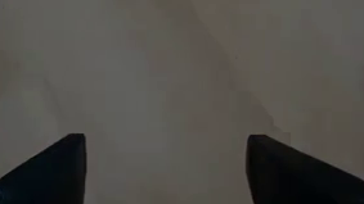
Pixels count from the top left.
How far away from the viewer does the point at 206,108 sit? No need to be exact. Spell it out.
twenty-one centimetres
Estimate how far from the lens the point at 182,160 is. No need to be exact. Spell it out.
twenty-one centimetres
Give an estimate of the distance between the point at 274,39 and the point at 108,132. No need to be exact. Spell it out.
ten centimetres
From the camera, how far is the point at 298,97? No need to be exact. Spell it out.
twenty-one centimetres
So how far is the point at 206,108 from the point at 298,97? No need to be exact. Spell it out.
four centimetres
Estimate the real-world distance between the point at 182,160 and the point at 93,21. No need to be exact. Spell it out.
nine centimetres
